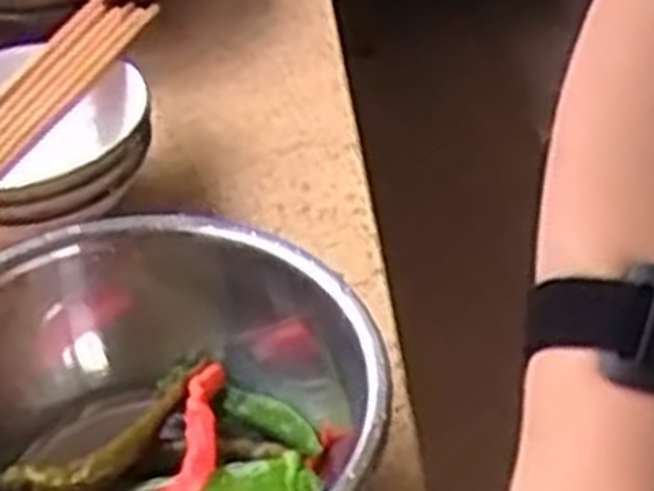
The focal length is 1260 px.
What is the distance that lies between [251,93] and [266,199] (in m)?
0.117

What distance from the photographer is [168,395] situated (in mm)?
644

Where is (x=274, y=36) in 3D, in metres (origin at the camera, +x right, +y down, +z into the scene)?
(-0.040, -0.160, 0.977)

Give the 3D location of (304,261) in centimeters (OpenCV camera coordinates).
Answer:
(-1.1, 0.8, 62.0)

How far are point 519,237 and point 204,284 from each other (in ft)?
6.168

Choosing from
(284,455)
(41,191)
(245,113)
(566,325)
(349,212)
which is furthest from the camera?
(245,113)

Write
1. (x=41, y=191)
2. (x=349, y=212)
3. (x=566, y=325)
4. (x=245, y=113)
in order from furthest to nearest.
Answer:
(x=245, y=113) > (x=349, y=212) > (x=41, y=191) > (x=566, y=325)

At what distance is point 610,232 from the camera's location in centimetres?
37.6

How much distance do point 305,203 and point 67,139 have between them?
0.157 meters

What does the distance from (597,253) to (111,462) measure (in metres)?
0.316

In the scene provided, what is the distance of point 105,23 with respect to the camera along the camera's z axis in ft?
2.721

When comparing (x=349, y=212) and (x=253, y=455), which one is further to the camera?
(x=349, y=212)

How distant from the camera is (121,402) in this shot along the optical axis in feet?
2.217

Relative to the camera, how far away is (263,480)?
24.00 inches

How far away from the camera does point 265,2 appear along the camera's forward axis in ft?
3.326

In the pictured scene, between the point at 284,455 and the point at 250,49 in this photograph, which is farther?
the point at 250,49

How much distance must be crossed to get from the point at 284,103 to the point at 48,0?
0.205 metres

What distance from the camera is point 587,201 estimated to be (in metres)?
0.373

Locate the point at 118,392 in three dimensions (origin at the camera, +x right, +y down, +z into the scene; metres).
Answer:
(-0.113, 0.079, 0.676)

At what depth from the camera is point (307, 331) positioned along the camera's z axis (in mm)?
727

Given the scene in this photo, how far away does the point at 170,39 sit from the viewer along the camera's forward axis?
3.121 feet

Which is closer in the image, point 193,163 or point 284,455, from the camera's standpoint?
point 284,455

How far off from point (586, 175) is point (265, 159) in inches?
19.28
